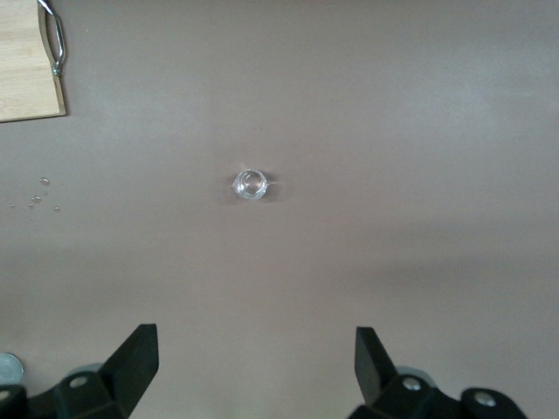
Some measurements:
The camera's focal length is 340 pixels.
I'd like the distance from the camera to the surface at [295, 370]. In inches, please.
24.8 in
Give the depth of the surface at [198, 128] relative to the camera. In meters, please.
0.557 m
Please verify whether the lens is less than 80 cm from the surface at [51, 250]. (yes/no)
yes
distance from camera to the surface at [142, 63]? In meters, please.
0.540 m
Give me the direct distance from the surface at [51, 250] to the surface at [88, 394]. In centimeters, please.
60.6 cm
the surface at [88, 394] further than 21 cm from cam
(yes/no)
no
